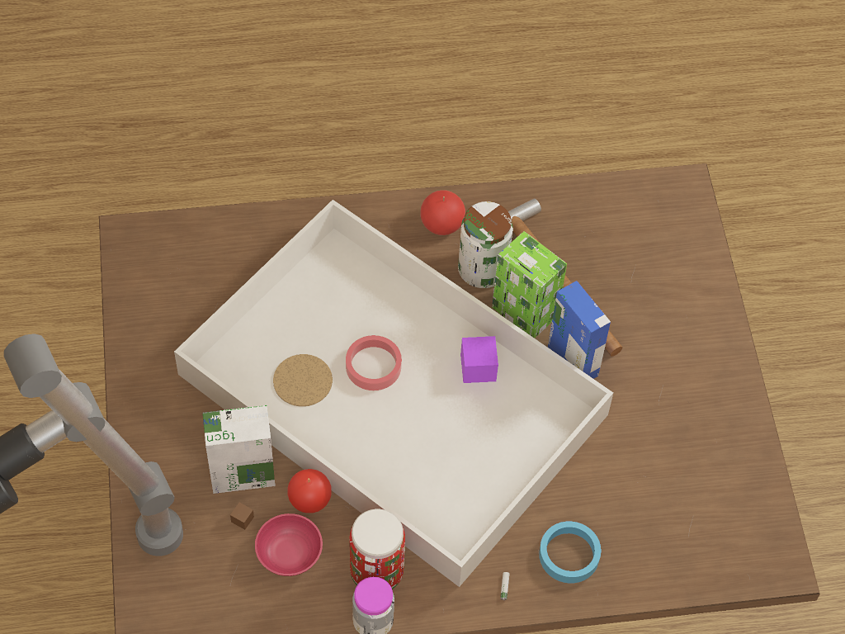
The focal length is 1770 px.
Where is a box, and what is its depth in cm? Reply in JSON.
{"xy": [238, 448], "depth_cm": 273.3}
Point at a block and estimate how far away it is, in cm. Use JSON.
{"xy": [479, 359], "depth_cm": 292.9}
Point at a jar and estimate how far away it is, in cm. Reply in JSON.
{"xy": [377, 547], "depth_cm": 265.2}
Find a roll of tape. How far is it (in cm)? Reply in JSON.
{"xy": [375, 343], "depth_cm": 299.1}
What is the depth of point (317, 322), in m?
3.023
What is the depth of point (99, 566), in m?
3.555
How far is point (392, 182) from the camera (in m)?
4.080
